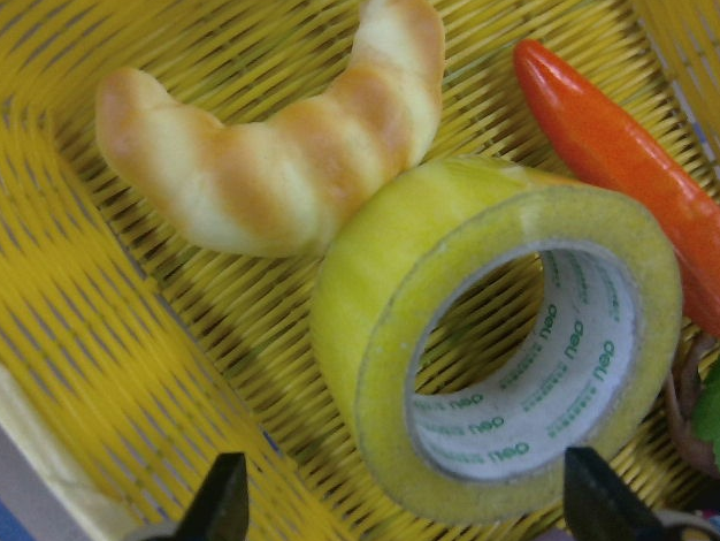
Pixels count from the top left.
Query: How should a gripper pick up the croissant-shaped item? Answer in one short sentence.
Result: Grip it gently across its middle so it isn't squashed.
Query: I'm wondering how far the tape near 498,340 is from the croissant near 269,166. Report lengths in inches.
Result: 4.7
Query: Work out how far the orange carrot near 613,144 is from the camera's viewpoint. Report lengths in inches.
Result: 7.9
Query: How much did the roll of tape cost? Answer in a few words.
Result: Can't tell from the photo.
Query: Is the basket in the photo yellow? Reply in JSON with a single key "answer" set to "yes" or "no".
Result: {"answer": "yes"}
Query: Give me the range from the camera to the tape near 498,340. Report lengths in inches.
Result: 8.7
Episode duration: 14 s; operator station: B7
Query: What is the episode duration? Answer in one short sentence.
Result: The episode duration is 14 s.
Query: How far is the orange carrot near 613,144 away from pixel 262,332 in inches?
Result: 5.9
